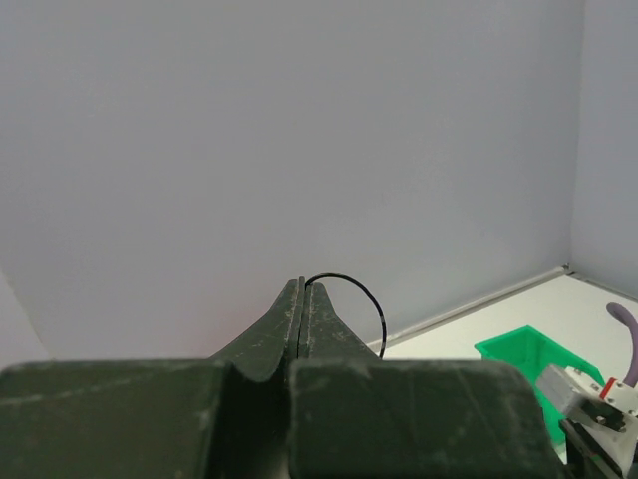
The depth of the spot at (x=320, y=261) is 78.0 cm.
The depth of the spot at (x=177, y=83) is 59.7 cm.
The depth of the spot at (x=319, y=239) is 76.4 cm.
The depth of the spot at (x=613, y=405) is 28.0 cm.
The depth of the spot at (x=148, y=240) is 65.1 cm.
The depth of the spot at (x=110, y=249) is 63.4 cm.
